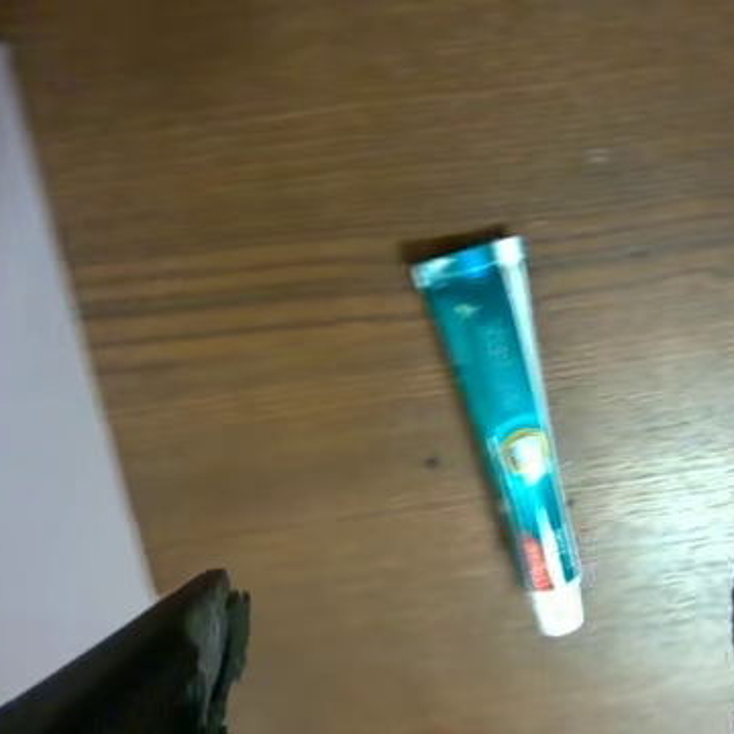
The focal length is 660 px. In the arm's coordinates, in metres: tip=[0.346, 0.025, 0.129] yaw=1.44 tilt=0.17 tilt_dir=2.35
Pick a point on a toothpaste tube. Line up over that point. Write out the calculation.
Toothpaste tube: pixel (474, 284)
Where the gripper would land: (421, 347)
Gap right in the picture ≈ 0.016 m
Gap up in the picture ≈ 0.023 m
Picture right, in the arm's axes = (cos(yaw), sin(yaw)) = (cos(1.44), sin(1.44)) = (0.130, 0.991)
Picture up, in the arm's axes = (-sin(yaw), cos(yaw)) = (-0.991, 0.130)
Move = gap right · picture right + gap up · picture up = 0.016 · (0.130, 0.991) + 0.023 · (-0.991, 0.130) = (-0.021, 0.019) m
Goal = tip + move = (0.346, 0.025) + (-0.021, 0.019) = (0.325, 0.044) m
Length of the move = √((-0.021)² + 0.019²) = 0.028 m
Already lined up (within 0.02 m)? 0.028 ≥ 0.02, so no
